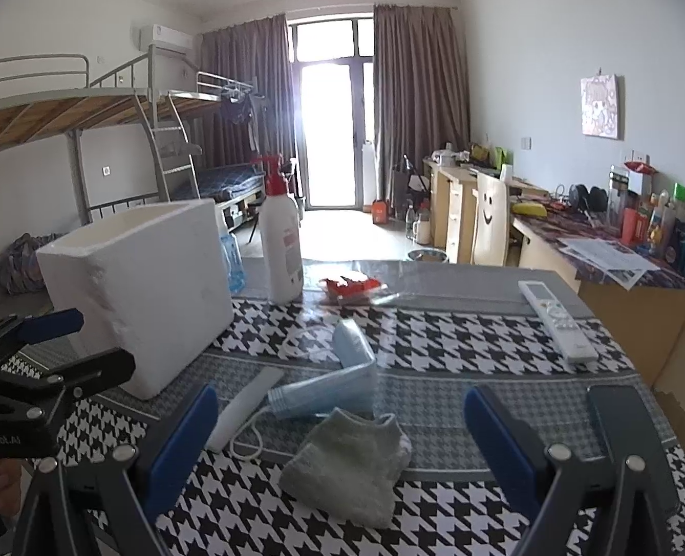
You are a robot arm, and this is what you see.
Comparing the spot at (465,178) and the spot at (327,62), the smaller distance from the camera belongs to the spot at (465,178).
A straight line from the spot at (473,459) to the spot at (465,178) would be 1.87 m long.
Between the spot at (473,459) and the spot at (189,54), the greater distance from the camera belongs to the spot at (189,54).
From the viewpoint of this photo, the spot at (308,365) is 0.31 m away.
The z-distance from the camera to the spot at (470,418) is 0.10 m.
By my estimate, the spot at (235,186) is 3.13 m from the camera.
As the crow flies, the spot at (327,62) to the spot at (308,365) is 4.11 m.
